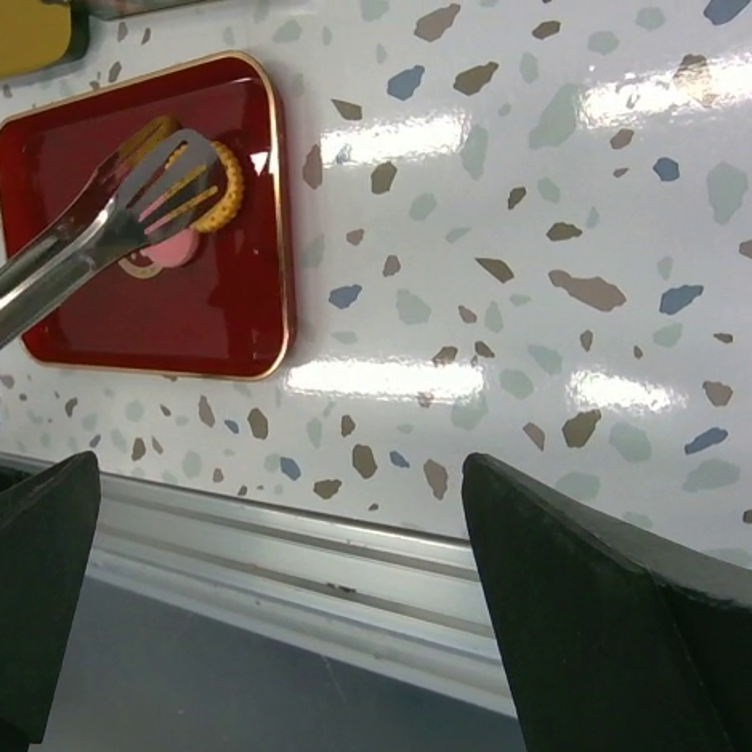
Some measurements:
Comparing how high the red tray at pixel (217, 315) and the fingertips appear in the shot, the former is higher.
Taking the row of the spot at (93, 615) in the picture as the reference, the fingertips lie above it.
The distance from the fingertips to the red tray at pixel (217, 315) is 23.6 centimetres.
